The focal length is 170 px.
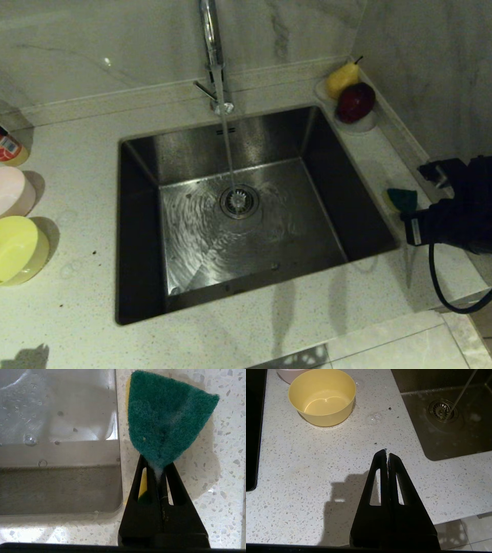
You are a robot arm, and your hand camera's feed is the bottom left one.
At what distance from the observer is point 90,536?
5.53 inches

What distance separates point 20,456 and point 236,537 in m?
0.395

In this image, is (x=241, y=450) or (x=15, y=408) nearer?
(x=241, y=450)

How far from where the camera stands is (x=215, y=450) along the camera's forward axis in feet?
0.421

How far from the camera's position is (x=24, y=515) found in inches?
6.42

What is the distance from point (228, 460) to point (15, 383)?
0.402 m

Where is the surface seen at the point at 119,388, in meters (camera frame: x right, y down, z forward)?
(-0.002, -0.054, 0.123)

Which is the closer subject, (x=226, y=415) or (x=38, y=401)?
(x=226, y=415)

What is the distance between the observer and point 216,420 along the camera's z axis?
12.7 cm

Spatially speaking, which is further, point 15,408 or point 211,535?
point 15,408

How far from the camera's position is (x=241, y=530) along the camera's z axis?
0.426 ft

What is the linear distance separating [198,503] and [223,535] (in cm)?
3.7

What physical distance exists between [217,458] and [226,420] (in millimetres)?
32

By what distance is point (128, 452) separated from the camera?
12.9cm

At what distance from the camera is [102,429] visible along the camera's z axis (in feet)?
1.110

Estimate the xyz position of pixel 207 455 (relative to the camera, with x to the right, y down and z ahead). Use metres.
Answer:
(0.069, -0.005, 0.129)

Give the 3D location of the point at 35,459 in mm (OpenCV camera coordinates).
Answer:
(-180, -3, 362)

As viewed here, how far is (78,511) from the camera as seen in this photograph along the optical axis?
0.162 metres

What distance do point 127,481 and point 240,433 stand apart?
0.101 metres

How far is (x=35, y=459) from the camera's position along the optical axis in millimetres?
362

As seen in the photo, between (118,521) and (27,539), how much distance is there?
7.7 centimetres
